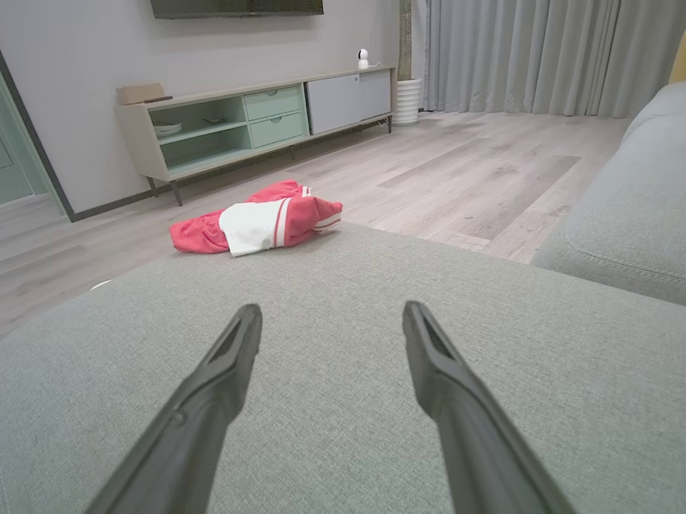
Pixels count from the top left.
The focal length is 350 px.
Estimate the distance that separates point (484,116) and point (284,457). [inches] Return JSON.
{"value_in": 146.9}

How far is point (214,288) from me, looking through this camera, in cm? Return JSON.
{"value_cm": 39.0}

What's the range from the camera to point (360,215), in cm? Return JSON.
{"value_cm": 154.2}

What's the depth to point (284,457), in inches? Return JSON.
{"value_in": 8.0}

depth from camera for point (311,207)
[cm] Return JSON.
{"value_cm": 44.8}

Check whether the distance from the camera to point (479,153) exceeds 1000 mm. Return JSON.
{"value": true}

